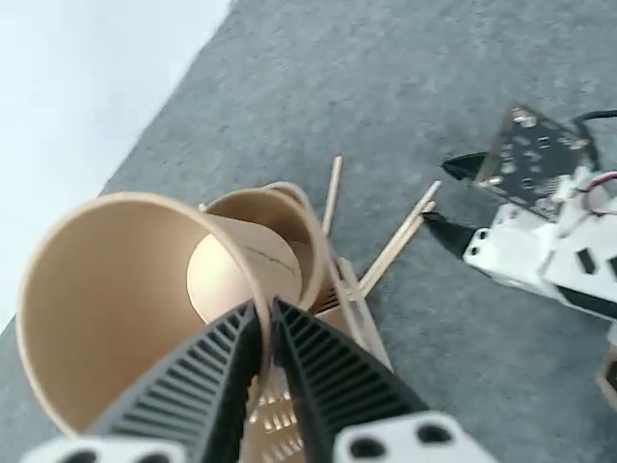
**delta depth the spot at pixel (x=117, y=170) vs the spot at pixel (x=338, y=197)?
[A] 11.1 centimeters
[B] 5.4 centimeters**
A

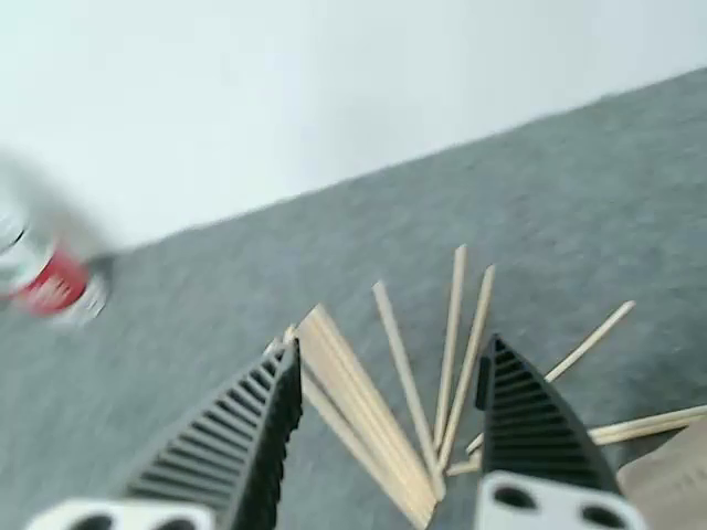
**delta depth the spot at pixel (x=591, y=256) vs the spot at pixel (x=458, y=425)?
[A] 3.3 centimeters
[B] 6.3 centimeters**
B

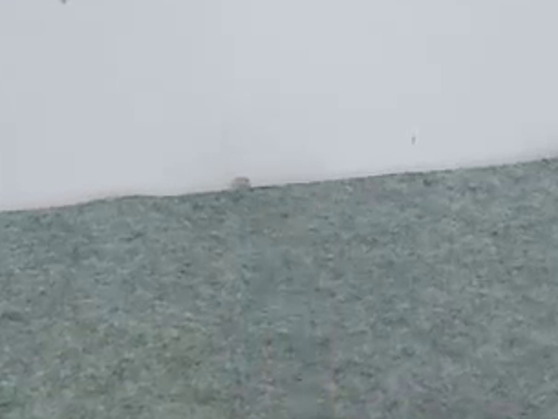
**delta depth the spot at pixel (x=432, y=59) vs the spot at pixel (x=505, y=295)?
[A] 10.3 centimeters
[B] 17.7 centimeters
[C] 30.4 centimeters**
A

